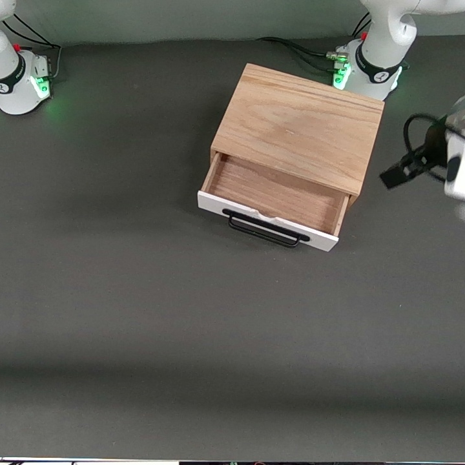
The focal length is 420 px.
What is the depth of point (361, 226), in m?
1.10
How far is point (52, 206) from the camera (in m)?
1.16
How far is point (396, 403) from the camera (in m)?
0.94
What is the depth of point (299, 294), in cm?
104.2
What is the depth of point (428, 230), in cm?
108.5
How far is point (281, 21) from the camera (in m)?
1.28
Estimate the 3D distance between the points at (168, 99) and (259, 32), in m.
0.37
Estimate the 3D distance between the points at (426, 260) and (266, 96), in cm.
57.3
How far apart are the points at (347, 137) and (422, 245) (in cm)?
36.4
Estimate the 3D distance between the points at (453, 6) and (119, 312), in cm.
101.8
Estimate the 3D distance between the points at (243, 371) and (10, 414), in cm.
54.8
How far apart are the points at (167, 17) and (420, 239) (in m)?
0.95
